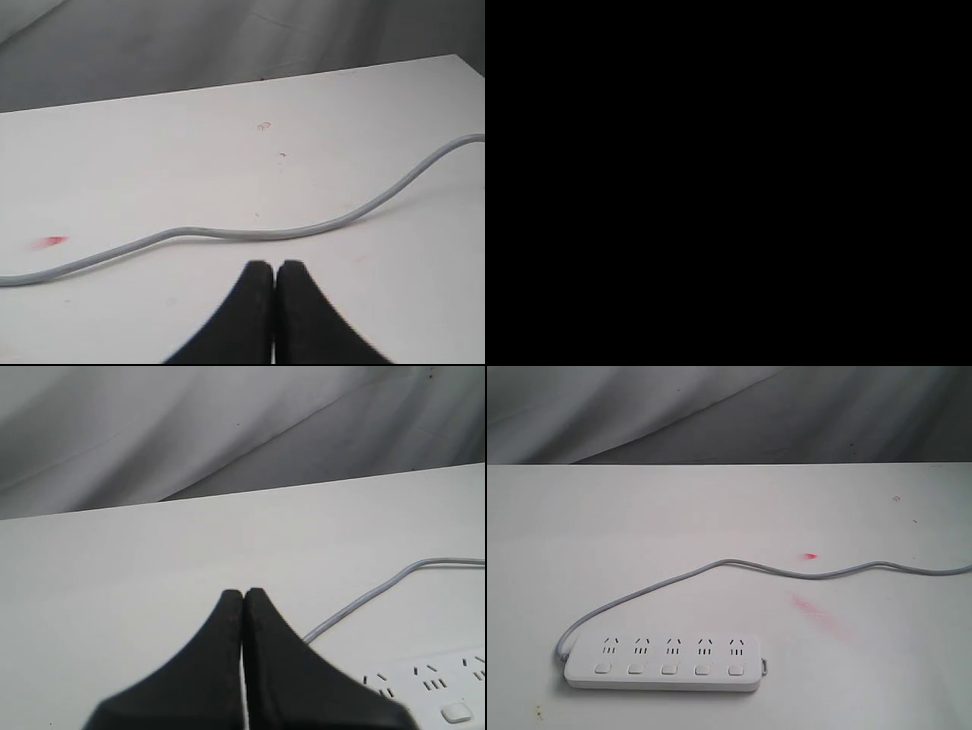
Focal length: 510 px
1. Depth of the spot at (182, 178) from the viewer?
approx. 19.8 inches
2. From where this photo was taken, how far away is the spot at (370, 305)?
approx. 13.4 inches
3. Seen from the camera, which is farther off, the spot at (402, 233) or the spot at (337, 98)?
the spot at (337, 98)
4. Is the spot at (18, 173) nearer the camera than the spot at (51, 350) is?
nope
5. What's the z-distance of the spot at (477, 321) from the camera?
approx. 12.6 inches
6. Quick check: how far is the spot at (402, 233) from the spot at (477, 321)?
approx. 3.7 inches
